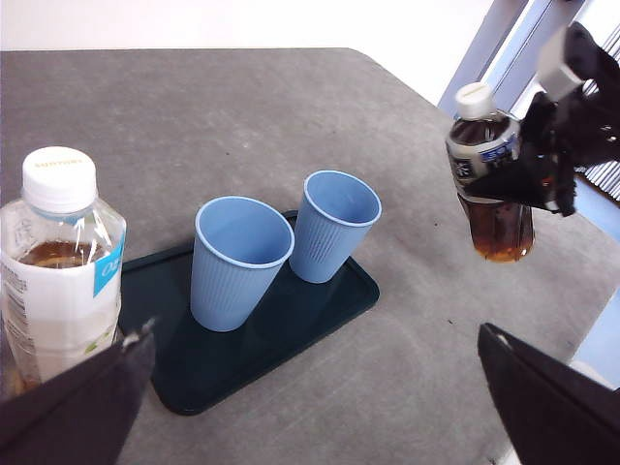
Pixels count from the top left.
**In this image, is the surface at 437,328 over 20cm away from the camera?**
yes

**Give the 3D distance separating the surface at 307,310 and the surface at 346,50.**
83.5cm

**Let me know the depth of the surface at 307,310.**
46.8cm

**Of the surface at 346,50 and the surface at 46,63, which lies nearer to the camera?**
the surface at 46,63

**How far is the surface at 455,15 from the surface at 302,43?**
58.7cm

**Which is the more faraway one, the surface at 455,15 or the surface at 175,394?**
the surface at 455,15

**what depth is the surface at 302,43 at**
100.4cm

